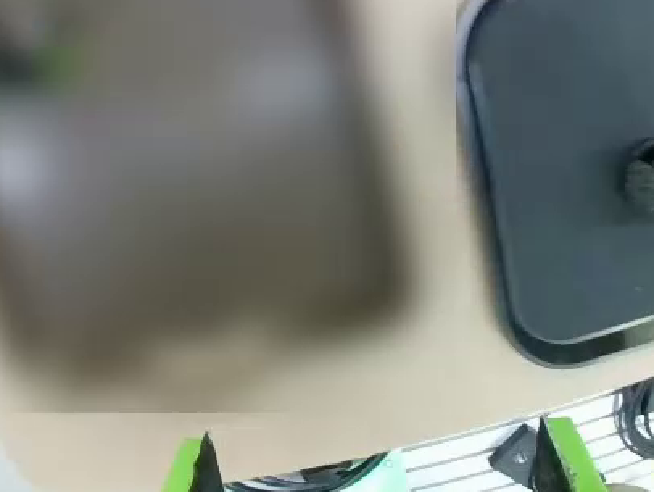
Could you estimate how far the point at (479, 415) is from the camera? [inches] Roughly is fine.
16 in
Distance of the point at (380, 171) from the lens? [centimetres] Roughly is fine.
35 cm
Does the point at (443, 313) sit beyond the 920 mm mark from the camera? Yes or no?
No
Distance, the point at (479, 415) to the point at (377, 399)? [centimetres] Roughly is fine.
8 cm
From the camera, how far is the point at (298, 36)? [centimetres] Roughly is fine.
32 cm
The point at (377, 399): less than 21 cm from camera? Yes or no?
No
